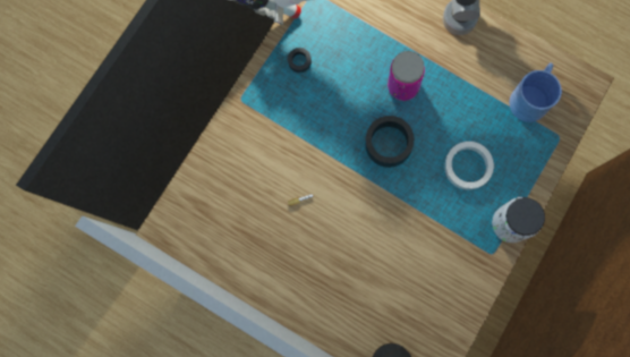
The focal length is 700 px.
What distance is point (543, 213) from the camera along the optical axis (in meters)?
1.301

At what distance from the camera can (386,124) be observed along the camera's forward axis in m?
1.454

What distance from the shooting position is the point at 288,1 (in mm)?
1359

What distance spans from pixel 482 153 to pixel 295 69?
0.434 meters

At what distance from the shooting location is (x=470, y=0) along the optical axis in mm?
1368

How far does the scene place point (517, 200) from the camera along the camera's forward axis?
1.308 meters

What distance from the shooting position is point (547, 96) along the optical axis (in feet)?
4.771

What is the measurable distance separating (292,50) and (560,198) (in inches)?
41.79

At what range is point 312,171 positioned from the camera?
1.471 metres

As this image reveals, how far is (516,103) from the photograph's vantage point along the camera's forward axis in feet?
4.675

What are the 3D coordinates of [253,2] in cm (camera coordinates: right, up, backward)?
(-12.3, 35.0, -138.9)

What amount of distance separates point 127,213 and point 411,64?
0.843 m

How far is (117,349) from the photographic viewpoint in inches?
82.79

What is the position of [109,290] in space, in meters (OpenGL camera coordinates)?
(-0.611, -0.333, -2.135)

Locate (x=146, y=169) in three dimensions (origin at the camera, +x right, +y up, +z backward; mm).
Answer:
(-412, 23, -1741)
